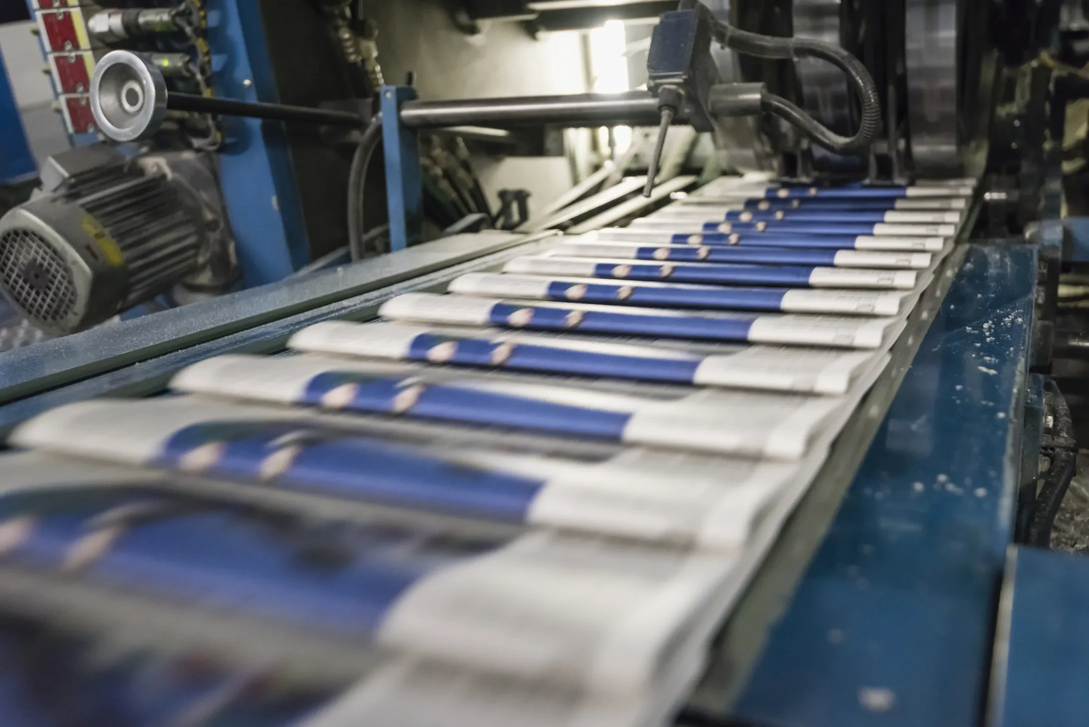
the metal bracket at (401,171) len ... 16 centimeters.
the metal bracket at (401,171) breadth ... 3 centimeters.
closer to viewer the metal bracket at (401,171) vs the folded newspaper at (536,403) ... The folded newspaper.
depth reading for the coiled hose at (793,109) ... 89 centimeters.
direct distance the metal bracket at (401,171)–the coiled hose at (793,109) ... 38 centimeters.
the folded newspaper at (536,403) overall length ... 35 centimeters.
